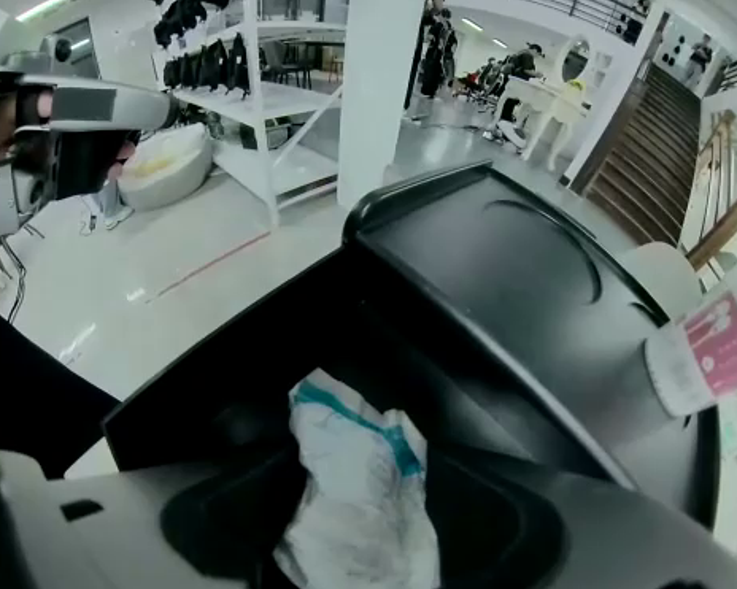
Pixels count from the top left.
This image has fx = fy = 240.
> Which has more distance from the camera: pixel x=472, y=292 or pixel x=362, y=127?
pixel x=362, y=127
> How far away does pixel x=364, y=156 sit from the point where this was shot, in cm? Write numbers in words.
one hundred thirty-three centimetres
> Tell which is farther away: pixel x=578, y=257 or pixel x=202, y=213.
pixel x=202, y=213
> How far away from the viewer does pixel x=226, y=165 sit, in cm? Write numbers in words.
one hundred sixty-four centimetres
